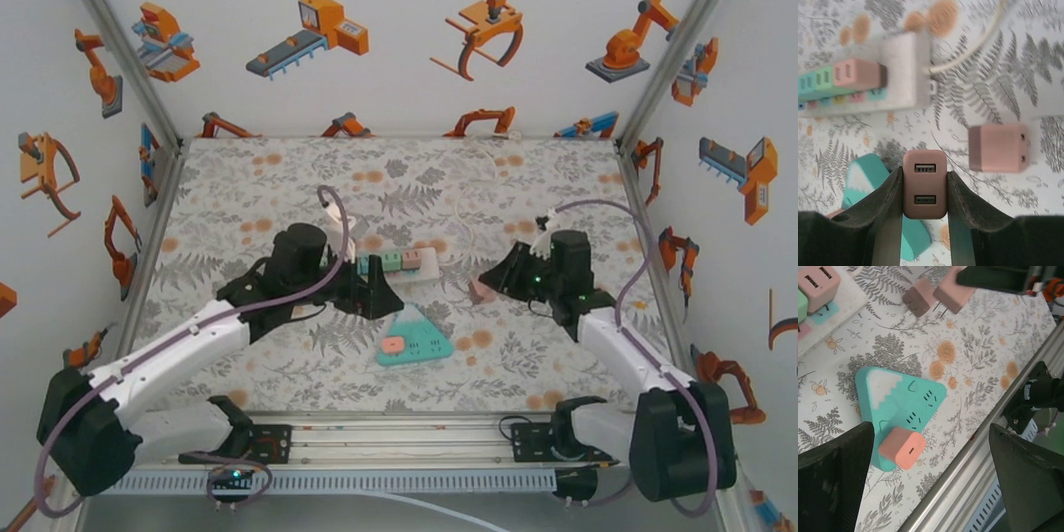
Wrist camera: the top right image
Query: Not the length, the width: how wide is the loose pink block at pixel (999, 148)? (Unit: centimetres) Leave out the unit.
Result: 5.0
